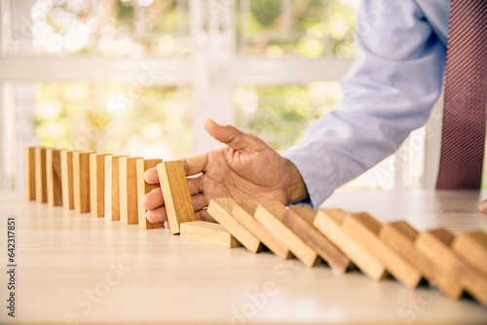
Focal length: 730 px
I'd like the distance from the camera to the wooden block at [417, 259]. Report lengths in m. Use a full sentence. The distance from the camera to the wooden block at [417, 259] is 0.508m.
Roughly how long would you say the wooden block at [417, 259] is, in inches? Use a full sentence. The maximum extent of the wooden block at [417, 259] is roughly 2.8in.
